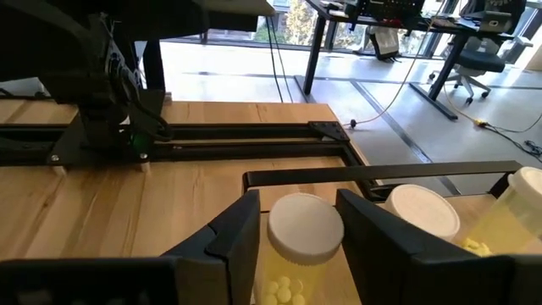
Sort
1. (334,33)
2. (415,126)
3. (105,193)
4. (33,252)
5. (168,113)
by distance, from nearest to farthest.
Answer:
(33,252) → (105,193) → (168,113) → (415,126) → (334,33)

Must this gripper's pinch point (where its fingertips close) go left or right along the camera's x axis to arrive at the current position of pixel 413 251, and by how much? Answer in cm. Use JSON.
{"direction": "right", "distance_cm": 2.0}

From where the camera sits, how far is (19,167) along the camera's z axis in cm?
35.8

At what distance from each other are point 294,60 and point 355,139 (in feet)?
5.03

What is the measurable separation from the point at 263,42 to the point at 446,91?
2.24 meters

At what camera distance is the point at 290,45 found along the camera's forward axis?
11.359 feet

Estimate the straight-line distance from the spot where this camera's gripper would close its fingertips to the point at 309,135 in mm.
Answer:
388

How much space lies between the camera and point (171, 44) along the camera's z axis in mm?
3070

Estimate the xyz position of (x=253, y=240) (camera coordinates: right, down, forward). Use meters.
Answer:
(-0.007, 0.028, 0.086)

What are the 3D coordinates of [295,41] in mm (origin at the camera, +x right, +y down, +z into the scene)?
(233, -1400, 3432)

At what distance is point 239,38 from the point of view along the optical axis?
11.124 ft

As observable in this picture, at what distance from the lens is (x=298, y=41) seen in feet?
11.30

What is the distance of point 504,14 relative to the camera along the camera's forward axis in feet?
7.07

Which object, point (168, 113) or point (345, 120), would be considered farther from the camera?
point (345, 120)

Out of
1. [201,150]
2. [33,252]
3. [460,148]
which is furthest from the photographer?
[460,148]

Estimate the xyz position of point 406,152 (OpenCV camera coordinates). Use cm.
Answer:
(95.8, 0.2, 202.0)

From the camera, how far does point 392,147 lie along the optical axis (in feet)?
6.71

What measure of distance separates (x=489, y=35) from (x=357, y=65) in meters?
1.37

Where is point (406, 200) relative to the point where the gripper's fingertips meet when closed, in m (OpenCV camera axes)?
(0.042, 0.001, 0.000)

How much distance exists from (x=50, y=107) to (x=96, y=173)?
20.7 centimetres

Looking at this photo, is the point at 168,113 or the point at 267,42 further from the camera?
the point at 267,42

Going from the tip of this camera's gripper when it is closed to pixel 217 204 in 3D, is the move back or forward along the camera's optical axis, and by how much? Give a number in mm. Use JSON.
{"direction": "forward", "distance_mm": 247}

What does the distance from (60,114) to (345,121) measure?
6.651ft

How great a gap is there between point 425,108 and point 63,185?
2972 mm

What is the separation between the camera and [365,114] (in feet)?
7.86

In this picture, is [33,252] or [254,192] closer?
[254,192]

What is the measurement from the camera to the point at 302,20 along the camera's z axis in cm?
329.7
